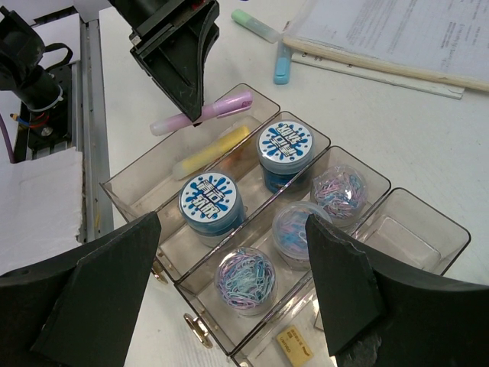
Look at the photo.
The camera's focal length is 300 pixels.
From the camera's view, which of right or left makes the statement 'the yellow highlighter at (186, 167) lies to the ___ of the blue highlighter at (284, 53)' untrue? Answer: right
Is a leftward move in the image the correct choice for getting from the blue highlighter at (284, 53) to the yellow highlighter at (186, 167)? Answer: yes
